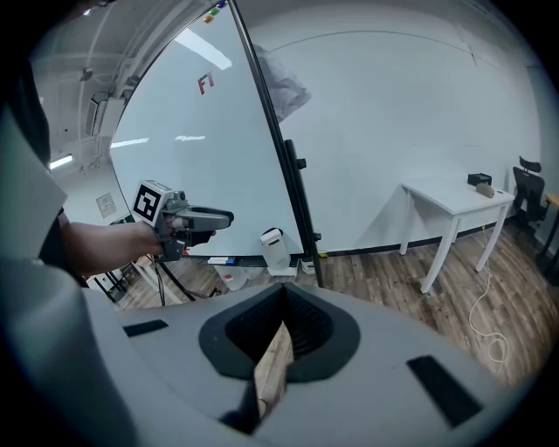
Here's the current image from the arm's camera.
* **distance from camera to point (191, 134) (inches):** 12
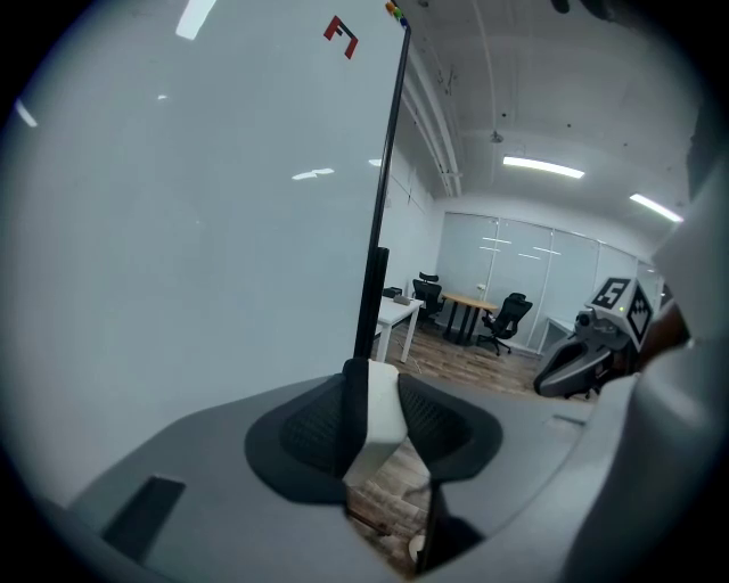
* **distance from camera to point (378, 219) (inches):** 9
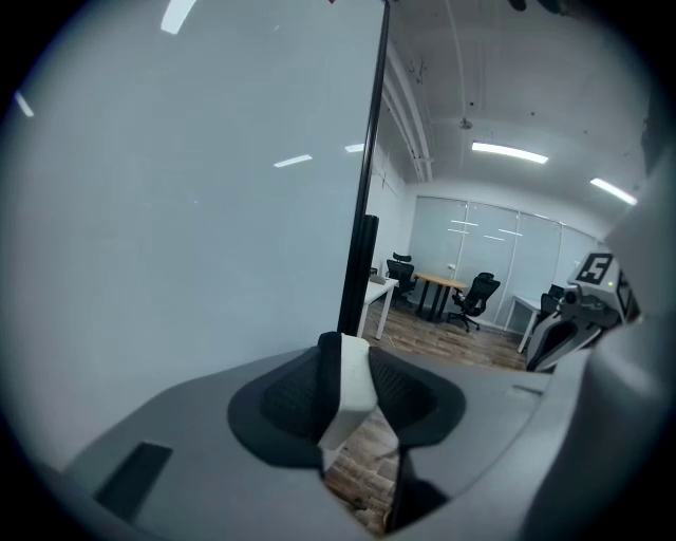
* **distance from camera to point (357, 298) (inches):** 8
